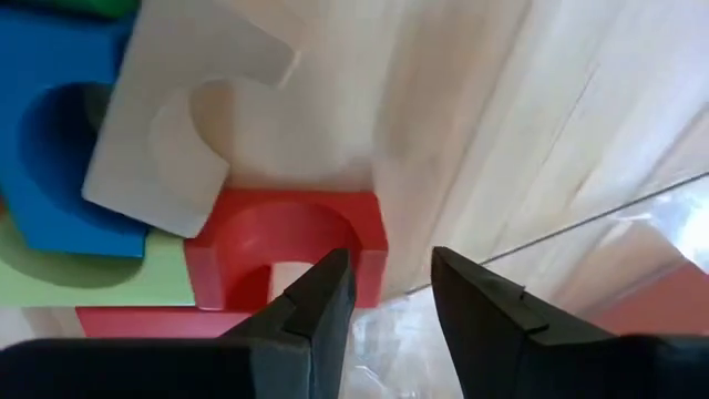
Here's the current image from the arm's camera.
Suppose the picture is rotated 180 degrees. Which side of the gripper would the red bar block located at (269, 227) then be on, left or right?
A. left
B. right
B
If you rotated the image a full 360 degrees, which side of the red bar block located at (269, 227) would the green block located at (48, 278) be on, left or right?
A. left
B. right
A
